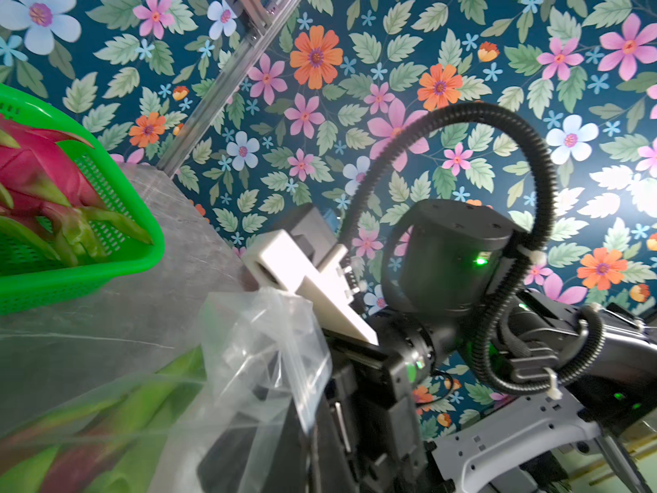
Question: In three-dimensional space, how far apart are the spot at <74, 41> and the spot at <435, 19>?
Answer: 64.9 centimeters

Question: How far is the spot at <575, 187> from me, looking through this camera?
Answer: 62.8 centimeters

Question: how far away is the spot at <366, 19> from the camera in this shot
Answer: 61.1 centimeters

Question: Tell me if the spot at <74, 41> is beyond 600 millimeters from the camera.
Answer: no

